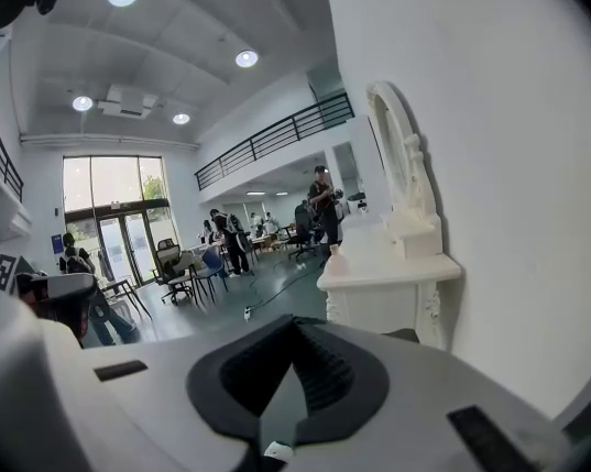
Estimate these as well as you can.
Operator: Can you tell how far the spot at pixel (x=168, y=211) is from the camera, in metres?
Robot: 5.185
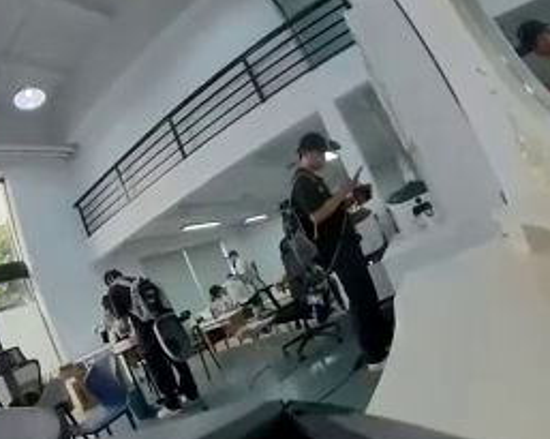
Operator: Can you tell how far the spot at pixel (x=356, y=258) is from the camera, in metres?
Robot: 2.044
